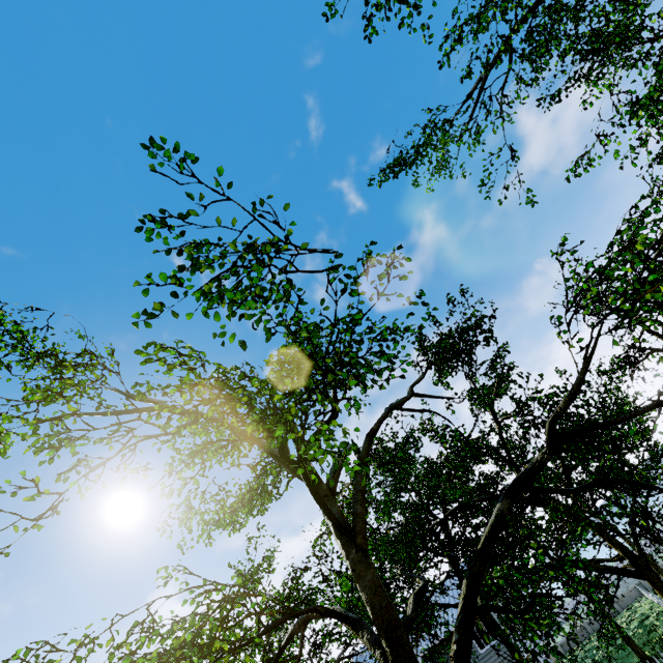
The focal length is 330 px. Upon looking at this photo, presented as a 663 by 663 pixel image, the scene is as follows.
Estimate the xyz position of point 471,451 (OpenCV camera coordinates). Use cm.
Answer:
(497, 424, 1173)

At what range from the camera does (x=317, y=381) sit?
605 centimetres

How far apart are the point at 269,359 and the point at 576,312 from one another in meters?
4.73

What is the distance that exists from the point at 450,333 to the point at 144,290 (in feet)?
31.5

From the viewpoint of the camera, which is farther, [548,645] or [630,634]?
[630,634]

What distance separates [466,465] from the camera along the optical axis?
911 inches

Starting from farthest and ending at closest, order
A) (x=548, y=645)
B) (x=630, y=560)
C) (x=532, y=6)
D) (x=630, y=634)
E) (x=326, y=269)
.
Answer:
(x=630, y=634) → (x=532, y=6) → (x=630, y=560) → (x=548, y=645) → (x=326, y=269)

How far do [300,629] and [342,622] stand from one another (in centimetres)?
225

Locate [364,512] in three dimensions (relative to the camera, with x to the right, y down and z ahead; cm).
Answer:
(58, 324, 594)

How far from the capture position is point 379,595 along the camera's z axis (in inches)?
189

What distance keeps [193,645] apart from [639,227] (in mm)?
8785

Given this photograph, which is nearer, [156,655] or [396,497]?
[156,655]

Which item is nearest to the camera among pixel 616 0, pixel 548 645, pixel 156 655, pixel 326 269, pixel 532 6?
pixel 326 269

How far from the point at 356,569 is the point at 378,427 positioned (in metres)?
3.15

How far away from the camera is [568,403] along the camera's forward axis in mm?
4727

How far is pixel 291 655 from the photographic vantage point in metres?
9.81

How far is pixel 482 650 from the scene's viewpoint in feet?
85.2

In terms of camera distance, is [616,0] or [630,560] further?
[616,0]

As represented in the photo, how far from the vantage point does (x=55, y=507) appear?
5.50 metres

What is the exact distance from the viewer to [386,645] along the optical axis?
14.4 ft

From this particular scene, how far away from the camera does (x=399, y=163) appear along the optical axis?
1000 inches

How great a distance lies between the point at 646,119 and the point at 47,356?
2240 centimetres

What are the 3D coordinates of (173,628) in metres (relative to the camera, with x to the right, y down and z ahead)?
(-2.37, 4.46, 4.98)
